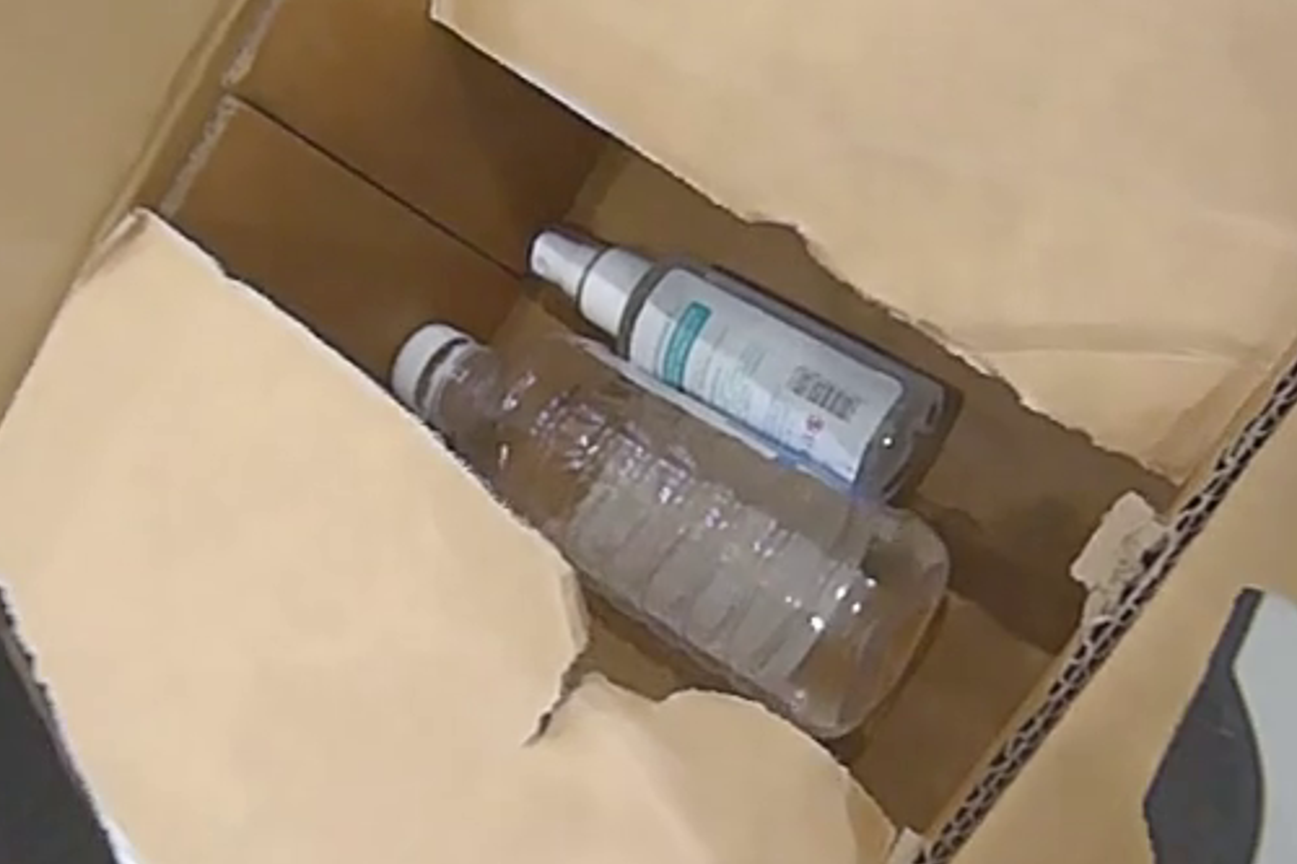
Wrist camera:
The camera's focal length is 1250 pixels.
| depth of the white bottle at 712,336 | 367 millimeters |
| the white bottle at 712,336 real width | 38 millimeters |
